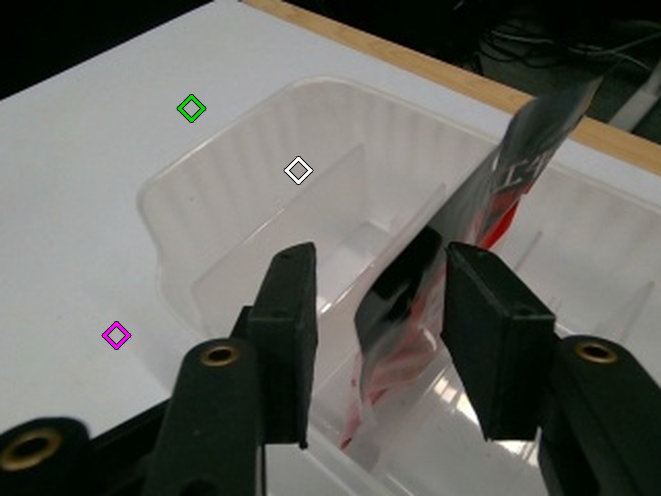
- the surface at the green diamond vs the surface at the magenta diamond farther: the surface at the green diamond
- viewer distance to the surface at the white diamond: 10.6 inches
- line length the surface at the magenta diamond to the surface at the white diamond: 5.6 inches
